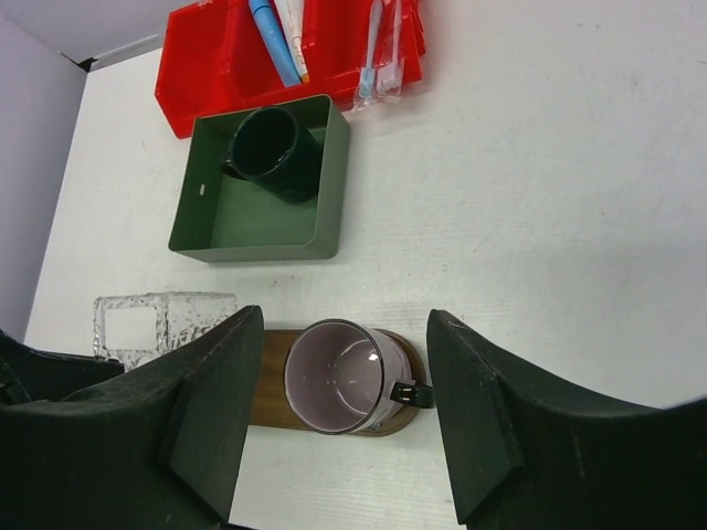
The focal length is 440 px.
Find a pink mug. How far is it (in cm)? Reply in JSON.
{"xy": [347, 372], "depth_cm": 42.3}
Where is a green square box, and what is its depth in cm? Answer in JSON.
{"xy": [229, 220], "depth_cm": 58.1}
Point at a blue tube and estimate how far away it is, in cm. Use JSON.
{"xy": [283, 71], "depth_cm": 56.3}
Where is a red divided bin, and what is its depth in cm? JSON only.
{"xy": [227, 63], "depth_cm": 54.4}
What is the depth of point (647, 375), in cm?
35.1
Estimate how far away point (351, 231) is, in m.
0.500
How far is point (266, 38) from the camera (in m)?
0.568
